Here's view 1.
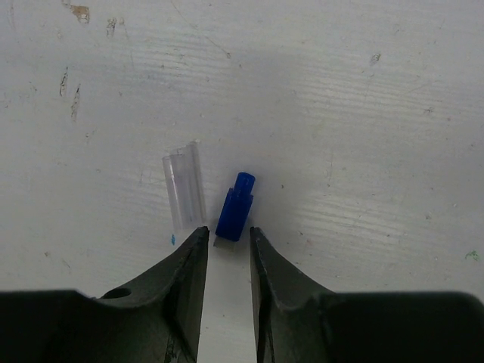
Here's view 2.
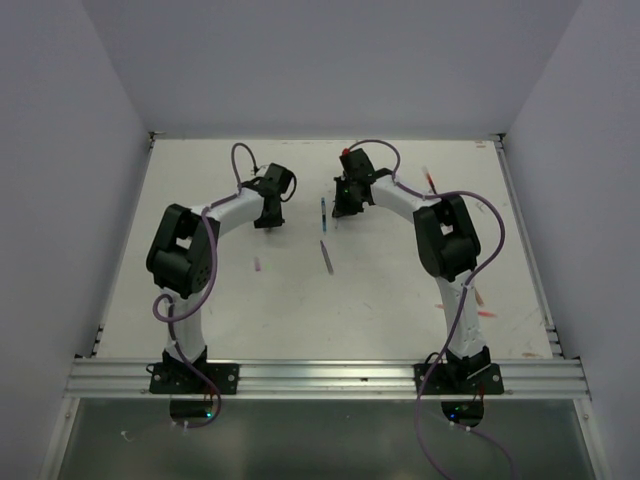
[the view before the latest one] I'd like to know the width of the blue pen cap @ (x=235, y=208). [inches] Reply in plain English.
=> About 0.5 inches, judging by the image.
